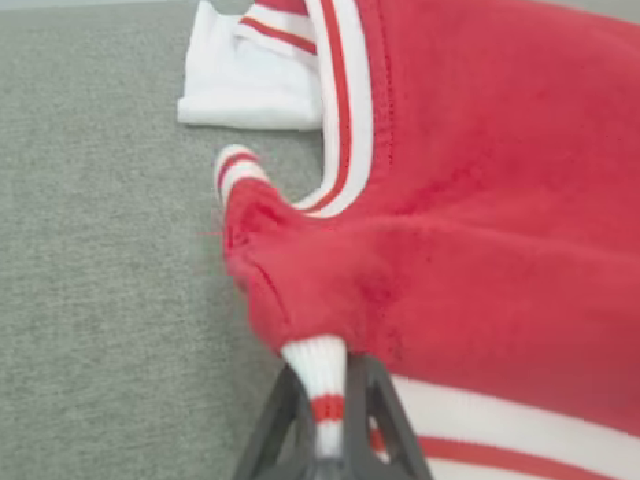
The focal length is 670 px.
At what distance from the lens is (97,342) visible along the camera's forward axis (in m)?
0.15

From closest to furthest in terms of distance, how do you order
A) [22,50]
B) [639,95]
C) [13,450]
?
[13,450] → [639,95] → [22,50]

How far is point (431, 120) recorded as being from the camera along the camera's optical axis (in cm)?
20.0

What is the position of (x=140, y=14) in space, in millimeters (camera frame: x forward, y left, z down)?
(304, 76, -94)

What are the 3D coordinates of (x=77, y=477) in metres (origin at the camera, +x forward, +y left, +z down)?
(0.127, 0.048, 0.047)

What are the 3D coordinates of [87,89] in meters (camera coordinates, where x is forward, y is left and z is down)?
(0.244, 0.081, -0.051)

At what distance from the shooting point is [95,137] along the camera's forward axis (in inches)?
8.59

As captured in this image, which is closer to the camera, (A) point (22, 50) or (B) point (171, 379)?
(B) point (171, 379)

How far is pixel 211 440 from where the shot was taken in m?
0.14

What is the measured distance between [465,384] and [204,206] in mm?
91

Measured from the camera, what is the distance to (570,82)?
0.20 meters

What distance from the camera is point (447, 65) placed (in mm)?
208

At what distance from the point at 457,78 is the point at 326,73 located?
0.04 meters

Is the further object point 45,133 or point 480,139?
point 45,133

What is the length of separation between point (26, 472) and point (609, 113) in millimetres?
170

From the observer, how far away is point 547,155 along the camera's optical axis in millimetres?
188

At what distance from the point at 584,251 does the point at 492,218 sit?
0.03m

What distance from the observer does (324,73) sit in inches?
8.38

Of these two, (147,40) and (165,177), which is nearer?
(165,177)

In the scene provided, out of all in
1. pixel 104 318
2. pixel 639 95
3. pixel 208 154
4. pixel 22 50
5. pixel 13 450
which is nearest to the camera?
pixel 13 450

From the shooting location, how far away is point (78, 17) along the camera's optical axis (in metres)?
0.30

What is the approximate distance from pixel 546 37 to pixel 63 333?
0.510ft
